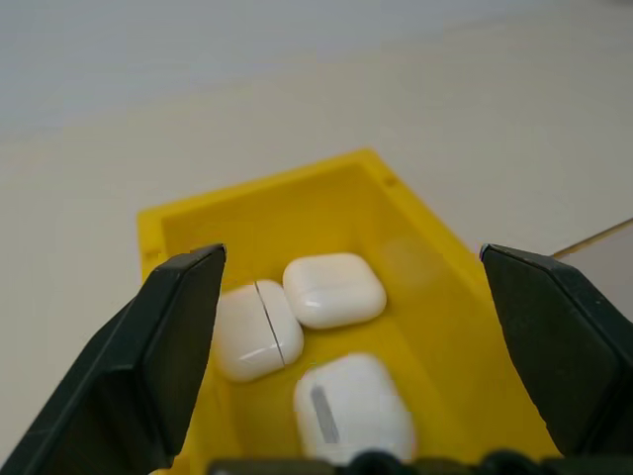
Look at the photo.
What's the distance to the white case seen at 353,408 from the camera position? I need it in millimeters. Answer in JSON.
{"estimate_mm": 149}
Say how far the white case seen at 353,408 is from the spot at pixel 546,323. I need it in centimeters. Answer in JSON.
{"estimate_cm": 9.3}
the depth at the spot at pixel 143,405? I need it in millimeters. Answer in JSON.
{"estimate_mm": 61}
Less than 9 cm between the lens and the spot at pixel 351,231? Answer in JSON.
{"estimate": false}
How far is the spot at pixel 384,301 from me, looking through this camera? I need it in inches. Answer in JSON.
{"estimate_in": 7.5}
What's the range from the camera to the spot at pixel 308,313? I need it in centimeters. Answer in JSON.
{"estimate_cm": 17.7}
